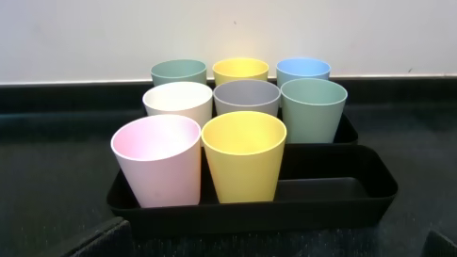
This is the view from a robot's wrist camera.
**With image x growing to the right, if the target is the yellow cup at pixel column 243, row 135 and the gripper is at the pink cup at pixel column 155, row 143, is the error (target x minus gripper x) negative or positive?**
Positive.

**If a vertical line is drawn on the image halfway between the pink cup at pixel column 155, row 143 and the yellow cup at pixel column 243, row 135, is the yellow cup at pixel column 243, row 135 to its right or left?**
Right.

